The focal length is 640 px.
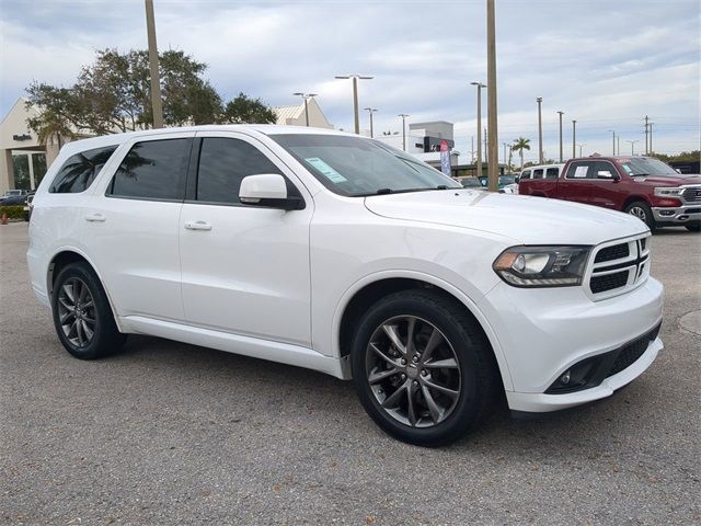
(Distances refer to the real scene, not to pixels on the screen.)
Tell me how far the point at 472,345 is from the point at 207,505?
56.2 inches

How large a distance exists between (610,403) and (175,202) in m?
3.12

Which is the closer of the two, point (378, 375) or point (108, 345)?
point (378, 375)

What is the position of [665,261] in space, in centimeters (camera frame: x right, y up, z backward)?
(480, 3, -981)

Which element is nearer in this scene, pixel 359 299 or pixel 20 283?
pixel 359 299

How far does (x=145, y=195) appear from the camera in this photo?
474 cm

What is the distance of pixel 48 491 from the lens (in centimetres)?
305

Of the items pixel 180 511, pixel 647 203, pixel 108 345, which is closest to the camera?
pixel 180 511

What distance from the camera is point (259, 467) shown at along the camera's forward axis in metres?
3.23

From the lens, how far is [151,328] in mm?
4684

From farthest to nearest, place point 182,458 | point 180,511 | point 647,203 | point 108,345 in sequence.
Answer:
point 647,203 > point 108,345 > point 182,458 > point 180,511

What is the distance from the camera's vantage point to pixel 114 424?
386 cm

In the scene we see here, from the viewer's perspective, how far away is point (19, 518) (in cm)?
281

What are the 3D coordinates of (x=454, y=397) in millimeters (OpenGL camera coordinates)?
(523, -678, -3254)

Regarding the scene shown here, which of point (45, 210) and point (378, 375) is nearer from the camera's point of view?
point (378, 375)

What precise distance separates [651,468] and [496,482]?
76cm

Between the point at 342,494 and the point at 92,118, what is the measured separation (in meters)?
29.6

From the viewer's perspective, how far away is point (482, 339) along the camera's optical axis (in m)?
3.16

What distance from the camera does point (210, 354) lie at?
5355 millimetres

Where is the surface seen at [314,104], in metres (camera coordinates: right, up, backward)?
(-3.66, 16.28, -66.25)

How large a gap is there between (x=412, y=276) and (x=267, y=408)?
4.66 feet

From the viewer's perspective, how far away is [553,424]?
3643 mm

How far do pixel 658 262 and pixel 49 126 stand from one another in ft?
99.0
